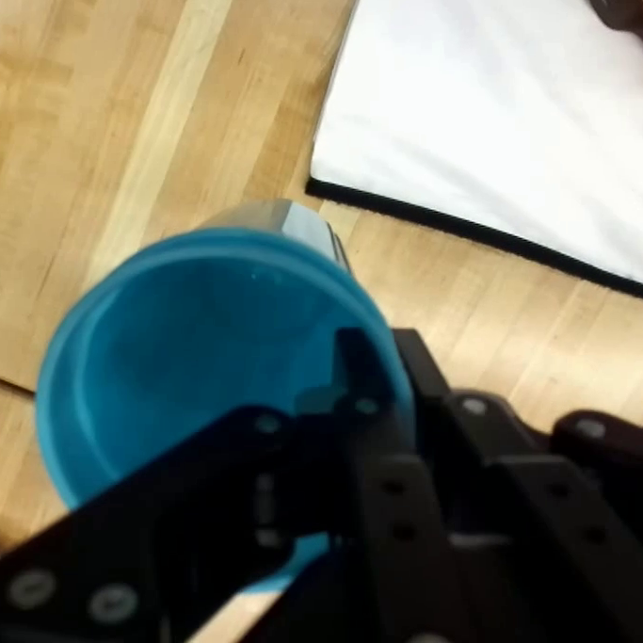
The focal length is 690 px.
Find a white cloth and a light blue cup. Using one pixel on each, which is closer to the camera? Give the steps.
White cloth: at (507, 119), depth ≈ 44.3 cm
Light blue cup: at (198, 335), depth ≈ 21.3 cm
Compare the depths: 21.3 < 44.3
Answer: light blue cup
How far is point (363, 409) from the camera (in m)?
0.13
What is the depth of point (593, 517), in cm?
9.1
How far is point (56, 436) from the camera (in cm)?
15.4
